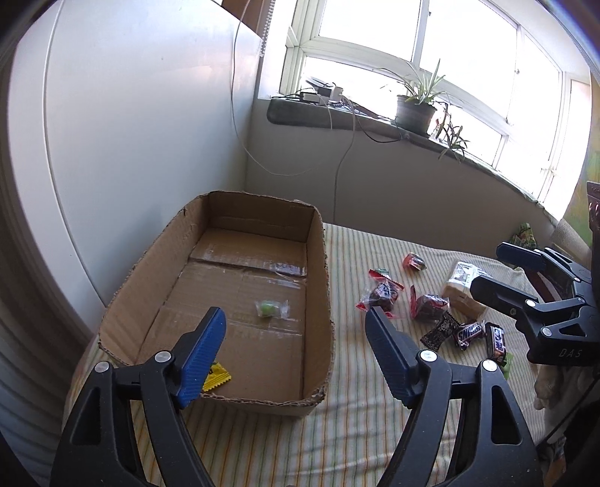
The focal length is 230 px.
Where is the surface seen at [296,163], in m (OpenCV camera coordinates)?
(0.003, -0.265, 0.685)

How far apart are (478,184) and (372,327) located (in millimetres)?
867

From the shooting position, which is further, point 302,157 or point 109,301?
point 302,157

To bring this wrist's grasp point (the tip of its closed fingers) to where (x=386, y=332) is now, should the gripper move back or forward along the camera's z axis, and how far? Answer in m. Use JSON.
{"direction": "back", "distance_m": 0.043}

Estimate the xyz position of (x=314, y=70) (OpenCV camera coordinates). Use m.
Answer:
(0.115, -1.079, 1.085)

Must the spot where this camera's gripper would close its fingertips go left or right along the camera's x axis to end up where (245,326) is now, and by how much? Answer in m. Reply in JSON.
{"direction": "left", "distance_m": 0.050}

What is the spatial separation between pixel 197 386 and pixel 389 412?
7.20 inches

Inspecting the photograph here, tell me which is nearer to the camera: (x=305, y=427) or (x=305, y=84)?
(x=305, y=427)

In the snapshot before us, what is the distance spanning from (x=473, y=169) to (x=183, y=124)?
0.865 meters

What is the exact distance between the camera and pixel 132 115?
178mm

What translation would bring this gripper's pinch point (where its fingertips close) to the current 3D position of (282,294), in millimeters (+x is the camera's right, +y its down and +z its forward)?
(-14, 17, 129)

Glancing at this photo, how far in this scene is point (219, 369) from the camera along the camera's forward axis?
0.170 metres

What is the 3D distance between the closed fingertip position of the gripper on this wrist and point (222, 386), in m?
0.106

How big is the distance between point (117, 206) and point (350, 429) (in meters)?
0.326

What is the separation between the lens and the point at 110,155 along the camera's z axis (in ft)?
0.553

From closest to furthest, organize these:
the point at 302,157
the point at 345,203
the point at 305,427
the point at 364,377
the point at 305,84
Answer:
the point at 305,427 < the point at 364,377 < the point at 302,157 < the point at 345,203 < the point at 305,84

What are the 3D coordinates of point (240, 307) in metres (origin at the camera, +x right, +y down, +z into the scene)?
(-0.058, 0.062, 0.235)

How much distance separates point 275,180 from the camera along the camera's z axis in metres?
0.724

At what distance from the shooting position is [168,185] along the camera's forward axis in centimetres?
31.0

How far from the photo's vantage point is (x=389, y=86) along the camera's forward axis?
3.542 ft

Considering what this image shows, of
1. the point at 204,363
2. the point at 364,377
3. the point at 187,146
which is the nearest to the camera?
the point at 204,363

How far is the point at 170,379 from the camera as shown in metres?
0.063

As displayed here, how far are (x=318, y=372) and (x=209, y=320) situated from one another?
0.098 meters

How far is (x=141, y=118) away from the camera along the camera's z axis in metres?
0.197

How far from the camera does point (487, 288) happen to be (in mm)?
110

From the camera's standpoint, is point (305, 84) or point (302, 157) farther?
point (305, 84)

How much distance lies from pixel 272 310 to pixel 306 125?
1.895 feet
